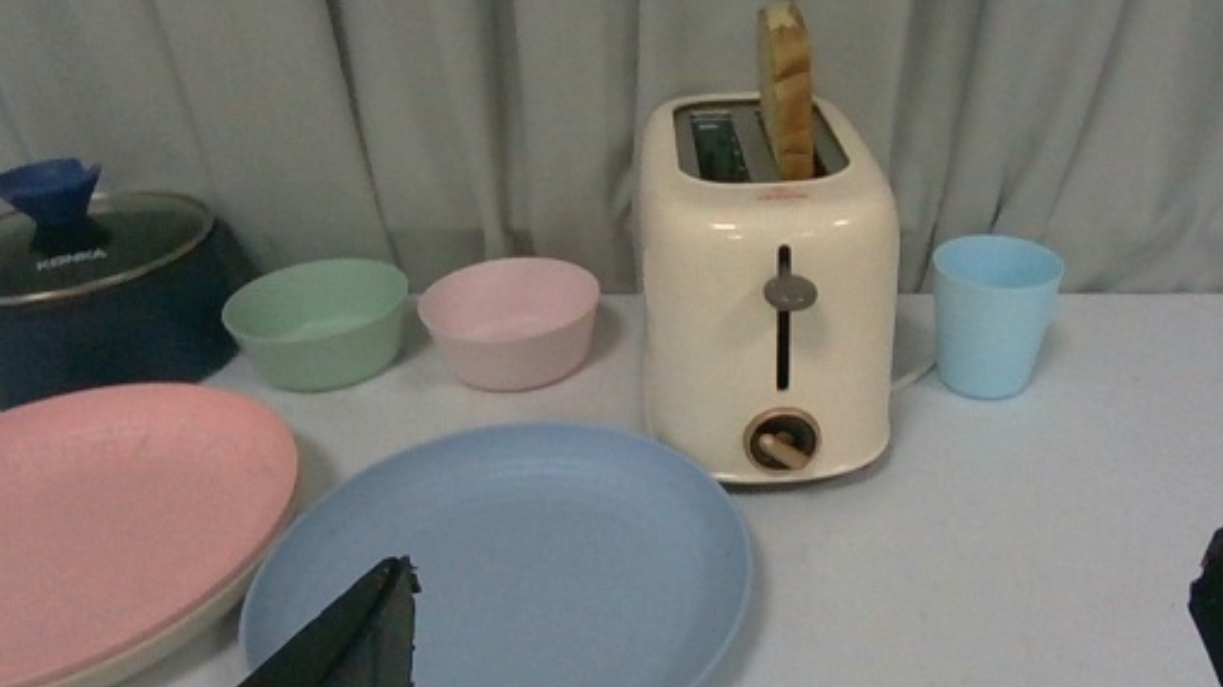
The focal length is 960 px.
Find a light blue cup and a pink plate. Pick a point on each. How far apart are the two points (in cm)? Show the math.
Light blue cup: at (995, 283), depth ≈ 60.8 cm
Pink plate: at (95, 524), depth ≈ 50.3 cm
Difference across the image ≈ 52.5 cm
Depth difference = 60.8 − 50.3 = 10.5 cm
Straight-line distance = √(difference across the image² + depth difference²) = √(52.5² + 10.5²) = 53.5 cm
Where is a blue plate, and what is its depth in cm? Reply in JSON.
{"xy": [582, 560], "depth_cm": 47.3}
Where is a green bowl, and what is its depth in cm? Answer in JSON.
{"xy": [283, 312], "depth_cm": 66.3}
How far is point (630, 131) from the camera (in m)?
0.632
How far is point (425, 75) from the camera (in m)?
0.622
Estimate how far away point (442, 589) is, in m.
0.457
